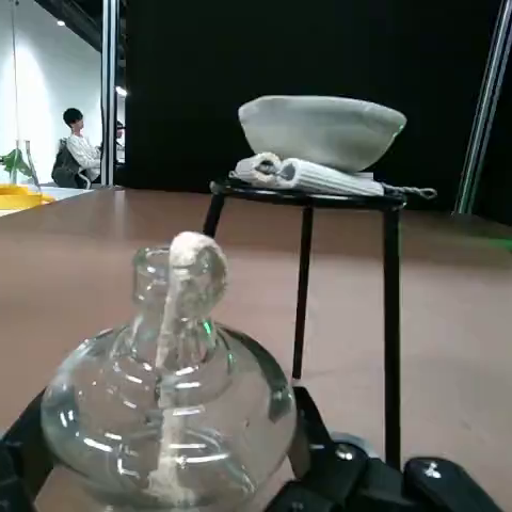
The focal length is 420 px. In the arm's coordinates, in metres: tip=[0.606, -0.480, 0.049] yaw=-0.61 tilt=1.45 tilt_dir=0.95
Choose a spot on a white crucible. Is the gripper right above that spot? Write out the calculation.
White crucible: at (322, 127)
Going straight down, the gripper lands at: (174, 502)
Gap right in the picture ≈ 0.046 m
Gap up in the picture ≈ 0.011 m
Picture right, in the arm's axes = (cos(yaw), sin(yaw)) = (cos(-0.61), sin(-0.61)) = (0.820, -0.573)
Picture up, in the arm's axes = (-sin(yaw), cos(yaw)) = (0.573, 0.820)
Move = gap right × picture right + gap up × picture up = 0.046 × (0.820, -0.573) + 0.011 × (0.573, 0.820) = (0.044, -0.017) m
Goal = tip + move = (0.606, -0.480) + (0.044, -0.017) = (0.650, -0.497) m
Distance to move = √(0.044² + (-0.017)²) = 0.047 m
Lined up (within 0.02 m)? 0.047 ≥ 0.02, so no
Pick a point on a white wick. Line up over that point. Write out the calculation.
White wick: at (194, 250)
Going straight down, the gripper lands at: (174, 502)
Gap right in the picture ≈ 0.004 m
Gap up in the picture ≈ -0.028 m (as if seen from straight overhead; perspective puts the point's pixel above the landing spot)
Picture right, in the arm's axes = (cos(yaw), sin(yaw)) = (cos(-0.61), sin(-0.61)) = (0.820, -0.573)
Picture up, in the arm's axes = (-sin(yaw), cos(yaw)) = (0.573, 0.820)
Move = gap right × picture right + gap up × picture up = 0.004 × (0.820, -0.573) + (-0.028) × (0.573, 0.820) = (-0.013, -0.025) m
Goal = tip + move = (0.606, -0.480) + (-0.013, -0.025) = (0.593, -0.505) m
Distance to move = √((-0.013)² + (-0.025)²) = 0.028 m
Lined up already (within 0.02 m)? 0.028 ≥ 0.02, so no
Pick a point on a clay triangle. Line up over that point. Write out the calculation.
Clay triangle: at (305, 177)
Going straight down, the gripper lands at: (174, 502)
Gap right in the picture ≈ 0.040 m
Gap up in the picture ≈ 0.006 m
Picture right, in the arm's axes = (cos(yaw), sin(yaw)) = (cos(-0.61), sin(-0.61)) = (0.820, -0.573)
Picture up, in the arm's axes = (-sin(yaw), cos(yaw)) = (0.573, 0.820)
Move = gap right × picture right + gap up × picture up = 0.040 × (0.820, -0.573) + 0.006 × (0.573, 0.820) = (0.036, -0.018) m
Goal = tip + move = (0.606, -0.480) + (0.036, -0.018) = (0.642, -0.498) m
Distance to move = √(0.036² + (-0.018)²) = 0.040 m
Lined up already (within 0.02 m)? 0.040 ≥ 0.02, so no
